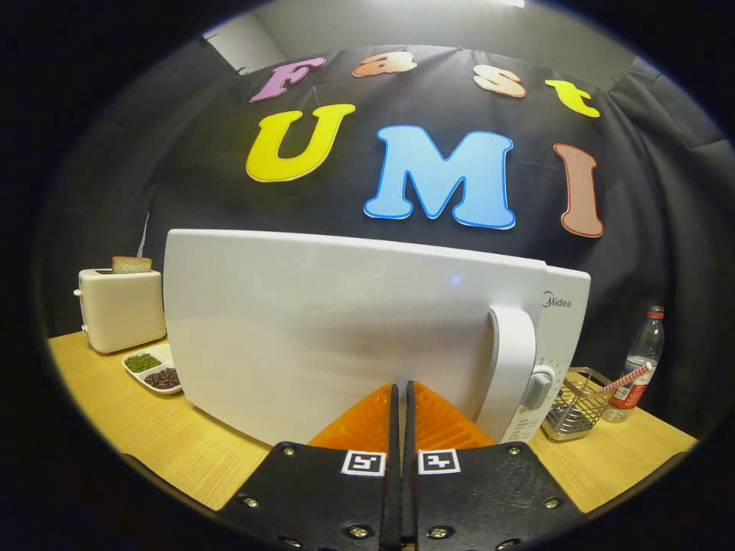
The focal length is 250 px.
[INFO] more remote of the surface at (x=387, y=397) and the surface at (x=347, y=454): the surface at (x=387, y=397)
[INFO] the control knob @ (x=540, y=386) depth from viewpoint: 13.9 cm
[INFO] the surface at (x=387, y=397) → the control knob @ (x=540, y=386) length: 12.2 cm
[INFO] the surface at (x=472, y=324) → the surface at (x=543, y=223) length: 48.4 cm
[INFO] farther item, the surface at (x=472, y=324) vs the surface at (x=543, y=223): the surface at (x=543, y=223)
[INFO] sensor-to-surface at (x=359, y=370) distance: 14.9 cm
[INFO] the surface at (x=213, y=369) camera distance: 17.8 cm
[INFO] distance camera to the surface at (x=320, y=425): 15.6 cm
